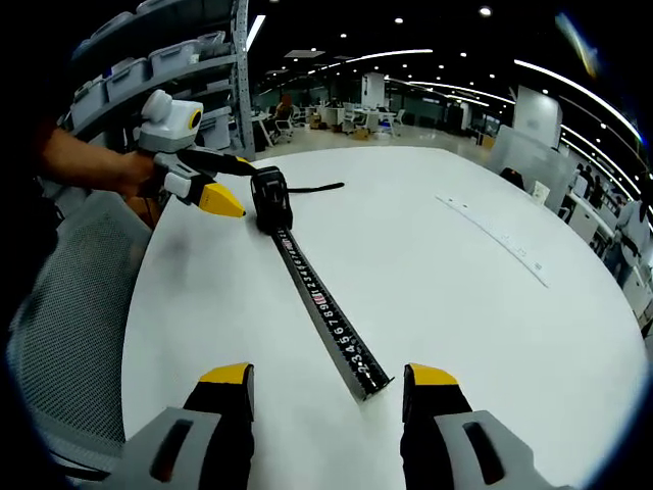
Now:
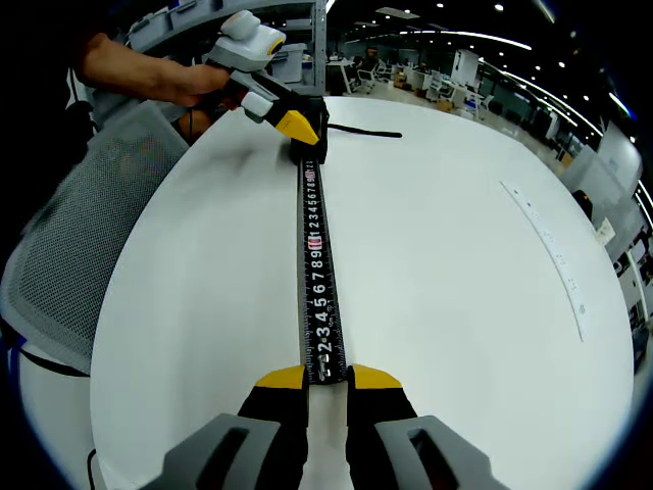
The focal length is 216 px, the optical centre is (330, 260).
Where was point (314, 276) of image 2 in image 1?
[331, 322]
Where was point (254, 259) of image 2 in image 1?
[269, 325]
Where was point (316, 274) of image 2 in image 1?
[331, 321]
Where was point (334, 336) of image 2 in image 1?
[366, 358]
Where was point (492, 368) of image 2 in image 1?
[483, 337]
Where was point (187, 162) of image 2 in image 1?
[155, 248]
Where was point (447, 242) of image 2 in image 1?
[412, 263]
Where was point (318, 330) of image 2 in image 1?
[353, 358]
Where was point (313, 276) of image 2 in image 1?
[330, 323]
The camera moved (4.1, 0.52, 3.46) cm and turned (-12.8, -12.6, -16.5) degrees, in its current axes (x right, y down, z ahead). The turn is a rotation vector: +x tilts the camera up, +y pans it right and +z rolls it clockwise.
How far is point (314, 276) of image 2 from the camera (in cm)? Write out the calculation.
In image 1: (331, 322)
Lens distortion: small
With the camera's turn undone = (331, 322) rotated by (12.8, 12.6, 16.5) degrees = (367, 278)
Parallax in x = 367 - 314 = 53 px
Pixels from centre = 367 - 330 = 37 px
Depth = (focal length * move right - pixels from centre * move ahead) / parallax = (216 * 4.1 - 37 * 3.46) / 53 = (885.6 - 128.02) / 53 = 757.58 / 53 = 14.3 cm
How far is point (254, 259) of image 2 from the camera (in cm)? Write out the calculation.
In image 1: (269, 325)
Lens distortion: small
With the camera's turn undone = (269, 325) rotated by (12.8, 12.6, 16.5) degrees = (311, 262)
Parallax in x = 311 - 254 = 57 px
Pixels from centre = 311 - 330 = -19 px
Depth = (focal length * move right - pixels from centre * move ahead) / parallax = (216 * 4.1 - (-19) * 3.46) / 57 = (885.6 - (-65.74)) / 57 = 951.34 / 57 = 16.7 cm
